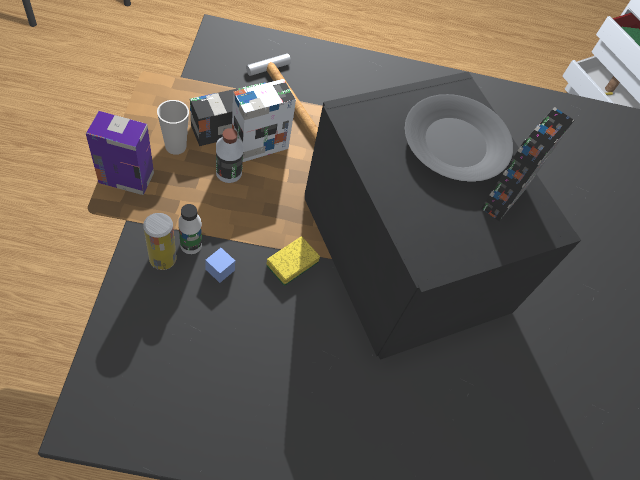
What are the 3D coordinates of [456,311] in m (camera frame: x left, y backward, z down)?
(-0.247, -1.168, 0.129)

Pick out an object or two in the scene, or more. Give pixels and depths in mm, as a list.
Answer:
- block (220, 265): 1261 mm

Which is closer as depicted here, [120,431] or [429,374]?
[120,431]

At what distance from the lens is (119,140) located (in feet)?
4.04

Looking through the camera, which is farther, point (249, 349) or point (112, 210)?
point (112, 210)

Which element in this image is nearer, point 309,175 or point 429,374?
point 429,374

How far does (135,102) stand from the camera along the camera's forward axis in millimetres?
1492

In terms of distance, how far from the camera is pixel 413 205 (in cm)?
108.2

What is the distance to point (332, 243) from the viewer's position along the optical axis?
1.32 metres

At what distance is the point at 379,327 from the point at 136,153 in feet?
1.87

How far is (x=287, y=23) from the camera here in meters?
2.75

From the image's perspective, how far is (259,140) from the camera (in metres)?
1.41

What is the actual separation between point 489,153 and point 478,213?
0.13 meters

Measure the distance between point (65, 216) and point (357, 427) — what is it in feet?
4.53

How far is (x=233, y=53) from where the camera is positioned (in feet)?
5.30

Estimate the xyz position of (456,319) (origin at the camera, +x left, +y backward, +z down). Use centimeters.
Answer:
(-25.7, -121.5, 14.9)

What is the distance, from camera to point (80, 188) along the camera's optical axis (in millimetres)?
2194

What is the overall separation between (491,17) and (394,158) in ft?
7.00
